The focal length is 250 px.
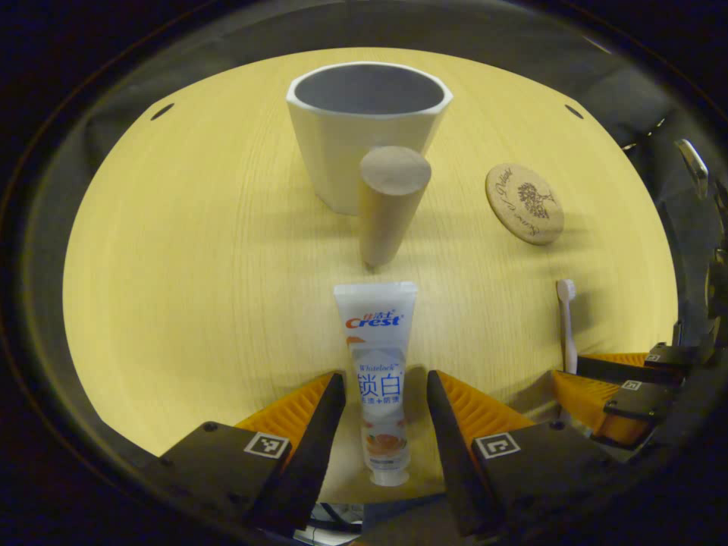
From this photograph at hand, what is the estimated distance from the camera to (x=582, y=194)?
0.18 metres

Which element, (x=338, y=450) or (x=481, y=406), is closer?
(x=481, y=406)

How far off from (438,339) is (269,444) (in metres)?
0.12

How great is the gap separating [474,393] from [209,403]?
18.5 centimetres

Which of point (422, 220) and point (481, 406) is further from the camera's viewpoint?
point (422, 220)

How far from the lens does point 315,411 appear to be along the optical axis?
90 mm

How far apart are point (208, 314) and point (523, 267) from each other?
240mm

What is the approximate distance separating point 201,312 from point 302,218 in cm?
10.8

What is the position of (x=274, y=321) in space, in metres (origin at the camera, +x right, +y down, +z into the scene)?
(-0.059, 0.035, 0.148)

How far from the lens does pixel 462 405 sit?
8.7cm

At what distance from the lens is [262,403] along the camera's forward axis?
0.14m

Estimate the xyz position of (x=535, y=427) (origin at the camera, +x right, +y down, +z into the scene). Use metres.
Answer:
(0.059, 0.063, 0.053)

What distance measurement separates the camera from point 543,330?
0.489 feet

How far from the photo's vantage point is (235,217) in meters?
0.16

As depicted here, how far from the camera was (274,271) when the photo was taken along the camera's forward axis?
15.5 centimetres

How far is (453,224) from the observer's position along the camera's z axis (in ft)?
0.54

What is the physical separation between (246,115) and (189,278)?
0.630ft

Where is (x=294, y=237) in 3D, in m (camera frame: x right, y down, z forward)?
(-0.047, -0.027, 0.159)

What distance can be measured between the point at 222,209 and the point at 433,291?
17.3 cm

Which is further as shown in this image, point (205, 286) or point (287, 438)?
point (205, 286)

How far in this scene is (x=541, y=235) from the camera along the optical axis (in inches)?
6.31
